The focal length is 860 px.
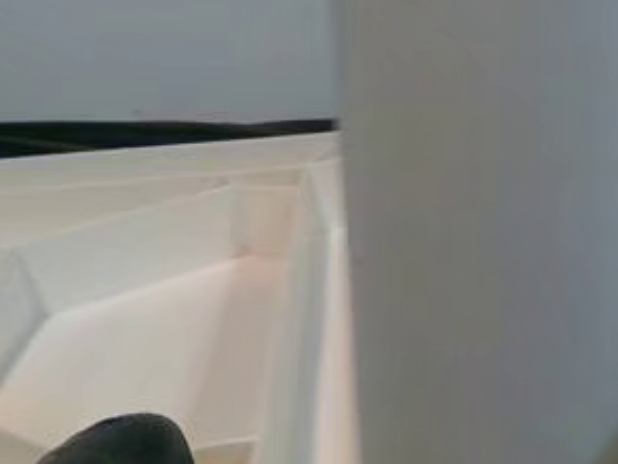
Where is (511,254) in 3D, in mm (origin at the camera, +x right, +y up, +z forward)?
(19, -2, 81)

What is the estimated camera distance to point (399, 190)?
3.25 inches

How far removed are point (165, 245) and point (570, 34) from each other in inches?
12.70

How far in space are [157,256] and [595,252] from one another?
1.025 feet

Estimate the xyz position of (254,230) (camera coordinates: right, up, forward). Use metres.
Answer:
(-0.025, 0.000, 0.402)

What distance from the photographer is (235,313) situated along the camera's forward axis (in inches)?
13.65

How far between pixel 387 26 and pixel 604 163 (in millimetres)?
24

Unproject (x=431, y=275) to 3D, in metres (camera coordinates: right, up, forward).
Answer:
(0.012, -0.004, 0.084)

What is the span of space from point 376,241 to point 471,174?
1.3 centimetres

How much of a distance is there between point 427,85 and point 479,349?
27 mm

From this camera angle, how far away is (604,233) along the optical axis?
3.25 inches

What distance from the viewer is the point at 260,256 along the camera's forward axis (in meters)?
0.402

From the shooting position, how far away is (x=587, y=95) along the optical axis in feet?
0.250

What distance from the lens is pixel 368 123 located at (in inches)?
3.27

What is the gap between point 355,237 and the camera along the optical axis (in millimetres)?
91

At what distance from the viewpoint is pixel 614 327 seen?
87 millimetres

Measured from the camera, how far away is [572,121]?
0.252ft
